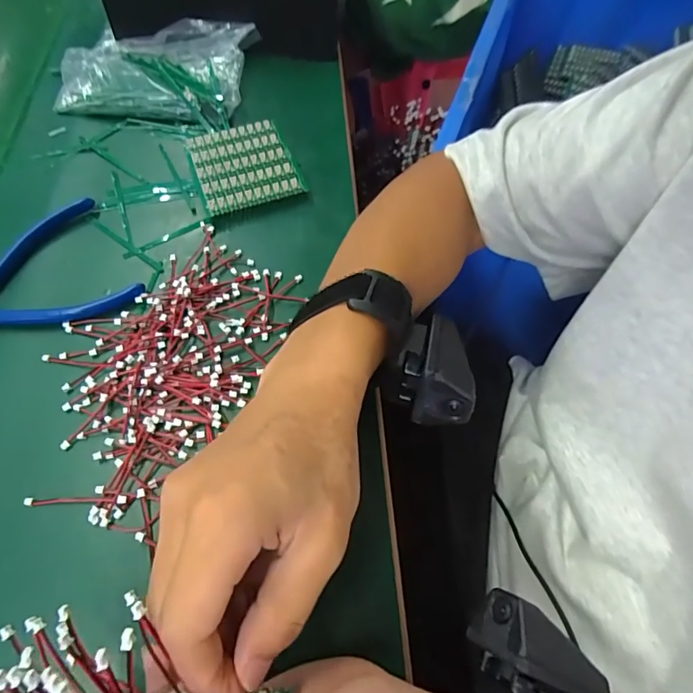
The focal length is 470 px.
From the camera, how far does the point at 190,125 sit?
1.320 ft

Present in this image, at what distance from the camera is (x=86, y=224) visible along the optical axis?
0.349 metres

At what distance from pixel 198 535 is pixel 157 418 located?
0.143m

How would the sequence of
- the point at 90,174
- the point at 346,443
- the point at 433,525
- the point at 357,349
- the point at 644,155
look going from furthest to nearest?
the point at 433,525
the point at 90,174
the point at 644,155
the point at 357,349
the point at 346,443

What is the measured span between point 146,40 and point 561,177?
1.405ft

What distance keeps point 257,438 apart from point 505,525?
10.57 inches

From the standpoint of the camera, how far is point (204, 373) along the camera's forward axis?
294mm

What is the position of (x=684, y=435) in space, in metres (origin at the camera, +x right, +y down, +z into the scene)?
(0.184, 0.048, 0.282)

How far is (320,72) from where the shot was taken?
453 mm

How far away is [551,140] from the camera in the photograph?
278 millimetres

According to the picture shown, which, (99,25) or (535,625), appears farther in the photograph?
(99,25)

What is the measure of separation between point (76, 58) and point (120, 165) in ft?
0.438

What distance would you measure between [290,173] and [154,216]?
11.5 cm

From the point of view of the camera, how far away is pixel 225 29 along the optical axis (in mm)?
425

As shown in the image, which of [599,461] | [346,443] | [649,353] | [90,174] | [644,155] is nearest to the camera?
[346,443]

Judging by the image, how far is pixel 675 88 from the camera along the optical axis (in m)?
0.237

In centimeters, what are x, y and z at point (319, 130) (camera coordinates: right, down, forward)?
(-2.7, -19.8, 41.4)

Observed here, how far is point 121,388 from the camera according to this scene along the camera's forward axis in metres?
0.286

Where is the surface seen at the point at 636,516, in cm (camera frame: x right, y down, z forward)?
(17.7, 10.4, 31.8)

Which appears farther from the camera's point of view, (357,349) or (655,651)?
(655,651)

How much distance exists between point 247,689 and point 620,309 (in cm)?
27.0

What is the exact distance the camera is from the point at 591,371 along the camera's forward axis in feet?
1.055

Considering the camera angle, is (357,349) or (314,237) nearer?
(357,349)
